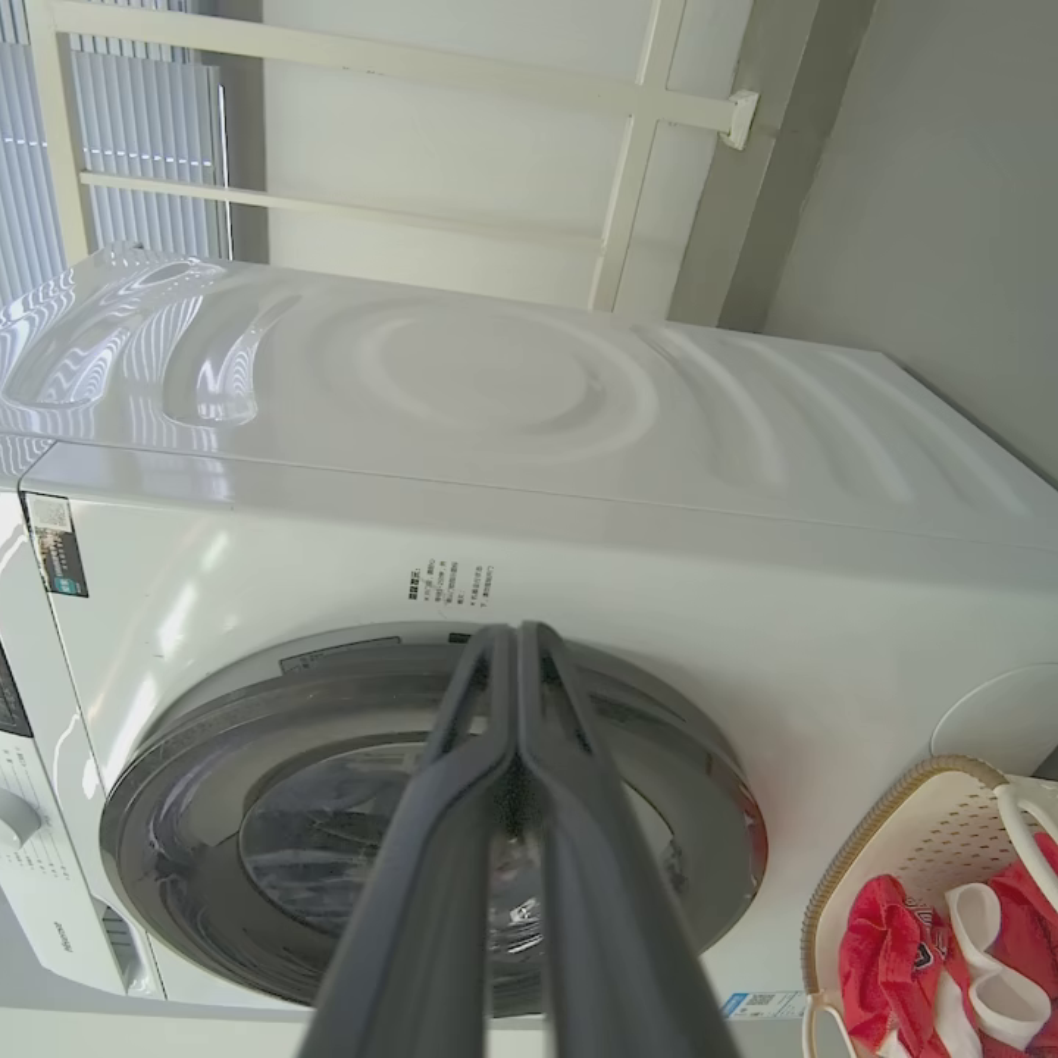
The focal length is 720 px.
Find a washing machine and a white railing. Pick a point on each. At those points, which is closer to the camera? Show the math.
Washing machine: at (196, 501), depth: about 40.8 cm
White railing: at (641, 97), depth: about 109.2 cm
Compare the depths: 40.8 < 109.2
Closer to the camera: washing machine
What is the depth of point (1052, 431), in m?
0.589
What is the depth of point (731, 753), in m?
0.497
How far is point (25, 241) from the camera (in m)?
1.302
